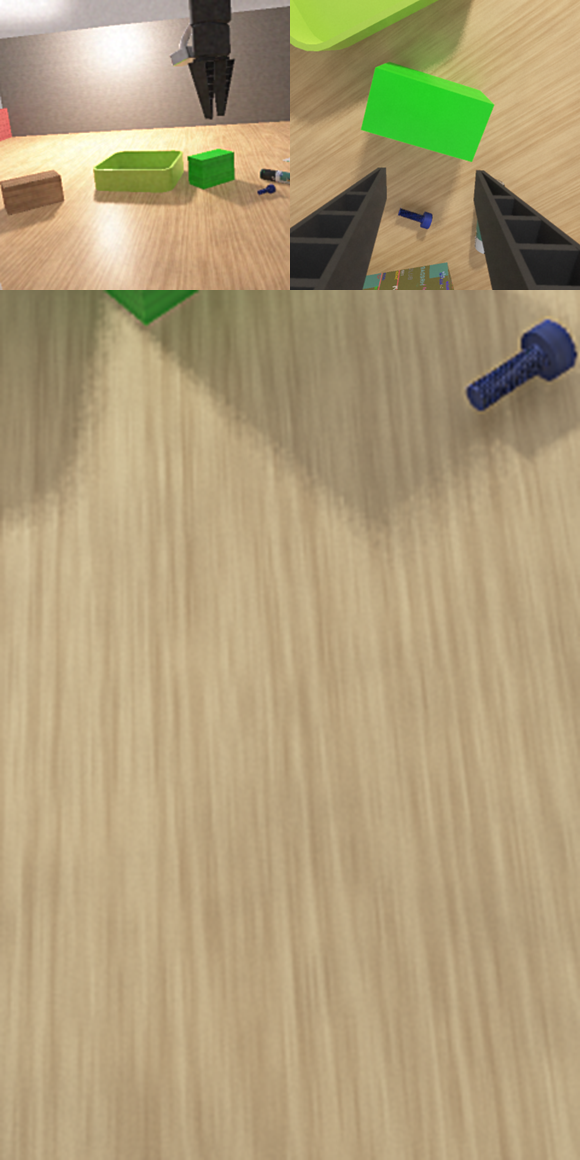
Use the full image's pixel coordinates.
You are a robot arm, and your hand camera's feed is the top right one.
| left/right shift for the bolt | Left: 13 millimeters |
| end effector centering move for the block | Left: 3 millimeters, up: 15 millimeters |
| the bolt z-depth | 254 millimeters |
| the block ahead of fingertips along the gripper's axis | 69 millimeters |
